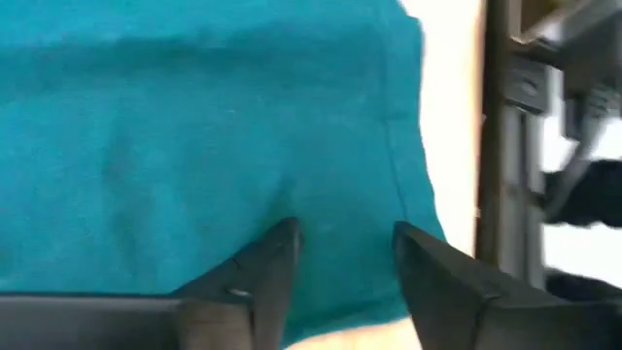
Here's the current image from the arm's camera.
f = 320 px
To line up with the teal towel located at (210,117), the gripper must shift left.
